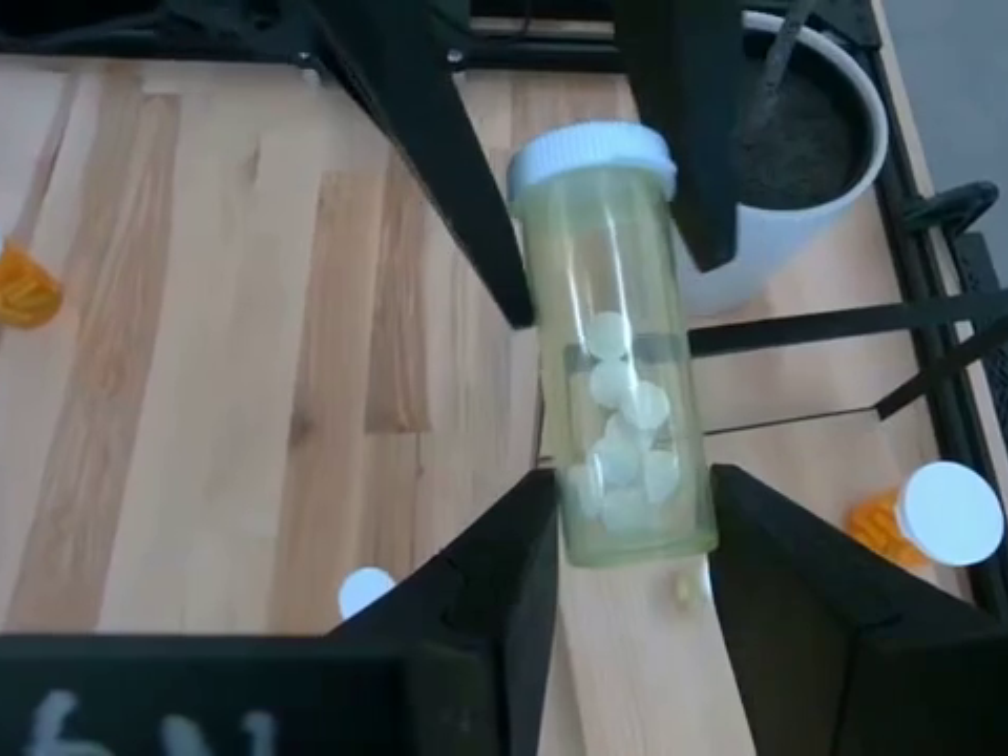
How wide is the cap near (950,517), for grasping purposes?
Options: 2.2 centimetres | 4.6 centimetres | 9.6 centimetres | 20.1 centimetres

4.6 centimetres

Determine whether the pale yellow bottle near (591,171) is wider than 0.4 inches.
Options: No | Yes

Yes

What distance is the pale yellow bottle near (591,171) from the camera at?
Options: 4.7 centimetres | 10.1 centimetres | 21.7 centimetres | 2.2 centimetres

10.1 centimetres

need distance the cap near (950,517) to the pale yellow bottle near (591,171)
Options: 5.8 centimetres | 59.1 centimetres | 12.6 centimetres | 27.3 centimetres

27.3 centimetres

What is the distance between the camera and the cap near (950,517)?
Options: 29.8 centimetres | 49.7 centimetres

29.8 centimetres

